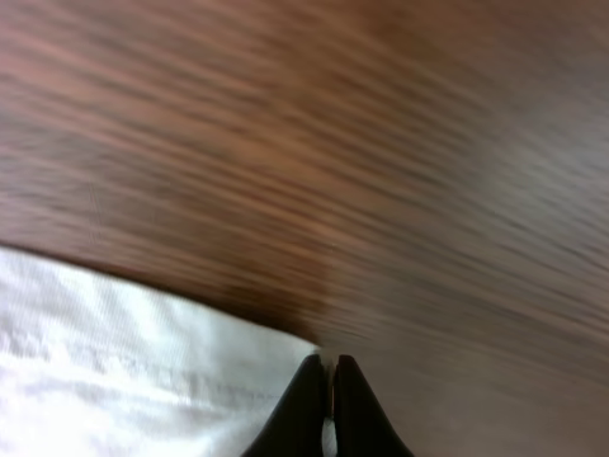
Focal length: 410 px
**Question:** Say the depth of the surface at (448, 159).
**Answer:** 8.5 cm

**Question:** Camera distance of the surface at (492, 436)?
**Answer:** 13.7 cm

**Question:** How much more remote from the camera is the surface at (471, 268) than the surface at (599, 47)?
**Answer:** 2.5 cm

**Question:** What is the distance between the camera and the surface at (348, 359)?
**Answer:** 8.8 cm

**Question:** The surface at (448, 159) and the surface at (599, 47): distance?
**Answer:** 3.5 cm

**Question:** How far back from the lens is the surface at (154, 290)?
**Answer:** 9.6 cm

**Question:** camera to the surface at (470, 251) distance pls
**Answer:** 9.7 cm

